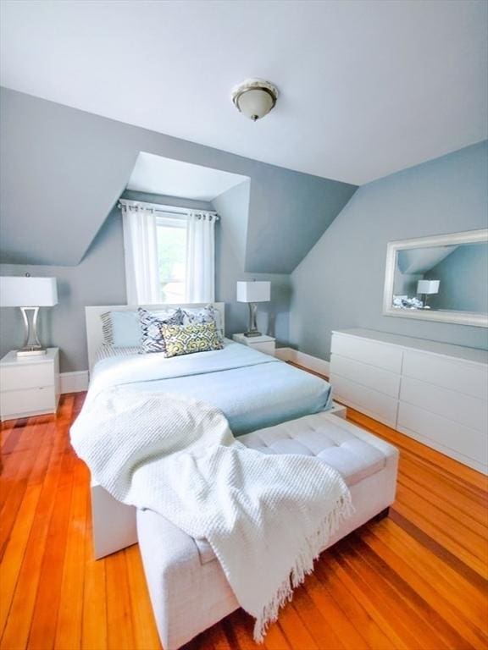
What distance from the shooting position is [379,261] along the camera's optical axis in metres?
2.94

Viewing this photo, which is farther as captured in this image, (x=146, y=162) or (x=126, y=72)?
(x=146, y=162)

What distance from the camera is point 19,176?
2080 millimetres

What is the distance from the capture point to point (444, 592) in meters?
1.15

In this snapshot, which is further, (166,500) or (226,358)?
(226,358)

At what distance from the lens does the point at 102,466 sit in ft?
3.83

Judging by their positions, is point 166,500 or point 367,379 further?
point 367,379

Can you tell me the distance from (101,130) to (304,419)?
7.83ft

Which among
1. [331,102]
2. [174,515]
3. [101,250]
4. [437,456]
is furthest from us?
[101,250]

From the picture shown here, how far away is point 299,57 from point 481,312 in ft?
7.06

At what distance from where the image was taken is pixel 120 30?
47.4 inches

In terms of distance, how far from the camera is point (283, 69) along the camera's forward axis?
1413mm

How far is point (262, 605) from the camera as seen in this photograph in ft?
3.08

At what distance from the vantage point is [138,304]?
320 cm

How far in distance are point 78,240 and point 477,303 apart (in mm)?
3537

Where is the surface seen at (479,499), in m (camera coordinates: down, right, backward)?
(1.04, 1.41, -1.65)

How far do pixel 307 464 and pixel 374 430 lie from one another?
151 cm

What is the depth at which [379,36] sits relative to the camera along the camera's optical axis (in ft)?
3.99

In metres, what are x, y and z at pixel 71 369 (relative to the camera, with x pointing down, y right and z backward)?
(0.49, -1.89, -3.03)

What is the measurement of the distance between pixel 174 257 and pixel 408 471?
312cm

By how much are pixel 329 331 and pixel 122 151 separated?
2.93 meters

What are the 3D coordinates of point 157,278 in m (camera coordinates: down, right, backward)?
(-0.54, -1.02, -3.25)

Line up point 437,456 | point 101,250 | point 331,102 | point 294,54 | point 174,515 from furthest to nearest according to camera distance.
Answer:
point 101,250 > point 437,456 > point 331,102 > point 294,54 > point 174,515
